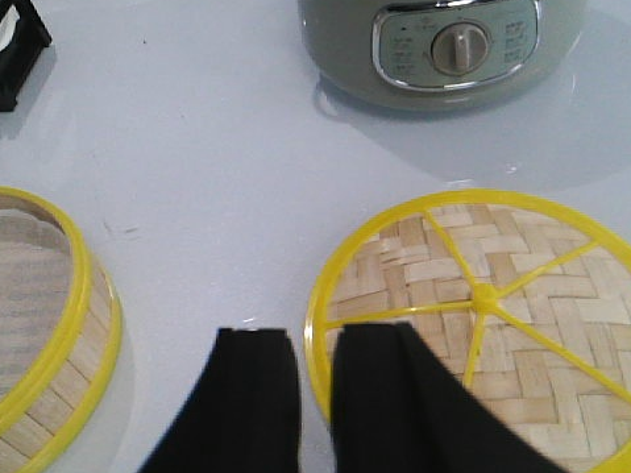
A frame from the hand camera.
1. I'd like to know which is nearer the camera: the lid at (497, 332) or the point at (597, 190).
The lid at (497, 332).
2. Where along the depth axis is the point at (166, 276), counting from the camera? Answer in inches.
About 19 inches.
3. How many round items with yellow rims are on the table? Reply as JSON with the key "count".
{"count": 2}
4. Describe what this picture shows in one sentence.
A dark gripper reaches over a pale tabletop holding two round yellow-rimmed steamer pieces, with a grey-green appliance with a control knob behind them and part of a black object in the top left corner.
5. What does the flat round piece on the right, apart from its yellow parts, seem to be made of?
Woven bamboo strips
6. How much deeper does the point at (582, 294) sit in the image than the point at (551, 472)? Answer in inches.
About 13 inches.
